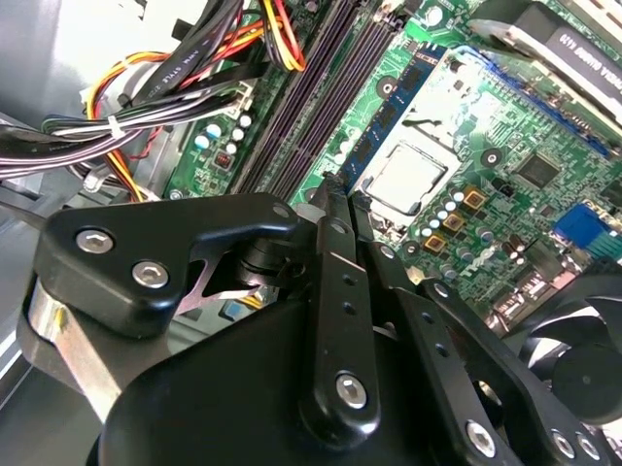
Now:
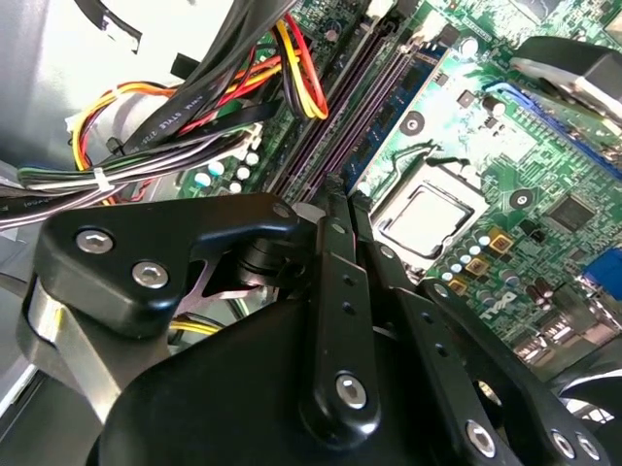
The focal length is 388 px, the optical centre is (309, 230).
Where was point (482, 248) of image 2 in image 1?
[458, 204]
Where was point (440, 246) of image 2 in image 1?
[419, 203]
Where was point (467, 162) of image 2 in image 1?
[440, 123]
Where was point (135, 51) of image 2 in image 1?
[141, 18]
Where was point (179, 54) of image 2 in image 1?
[178, 20]
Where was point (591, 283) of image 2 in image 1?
[561, 239]
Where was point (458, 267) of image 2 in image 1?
[436, 222]
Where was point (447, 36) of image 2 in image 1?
[411, 3]
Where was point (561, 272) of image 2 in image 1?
[533, 228]
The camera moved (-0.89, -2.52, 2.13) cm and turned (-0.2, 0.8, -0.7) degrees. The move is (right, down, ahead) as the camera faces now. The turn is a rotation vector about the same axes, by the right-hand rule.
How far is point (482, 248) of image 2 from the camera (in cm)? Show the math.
Same point in image 1: (458, 204)
Lens distortion: small
Corrected for the turn = (458, 204) rotated by (0.2, -0.8, 0.7) degrees = (452, 205)
Shift in y = 205 − 248 = -43 px
Pixels from centre = 205 − 230 = -25 px
Depth = (focal length × move down − pixels from centre × move ahead) / shift = (388 × (-2.52) − (-25) × 2.13) / (-43) = (-977.76 − (-53.25)) / (-43) = -924.51 / (-43) = 21.5 cm
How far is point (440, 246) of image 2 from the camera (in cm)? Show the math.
Same point in image 1: (419, 203)
Lens distortion: small
Corrected for the turn = (419, 203) rotated by (0.2, -0.8, 0.7) degrees = (414, 203)
Shift in y = 203 − 246 = -43 px
Pixels from centre = 203 − 230 = -27 px
Depth = (focal length × move down − pixels from centre × move ahead) / shift = (388 × (-2.52) − (-27) × 2.13) / (-43) = (-977.76 − (-57.51)) / (-43) = -920.25 / (-43) = 21.4 cm
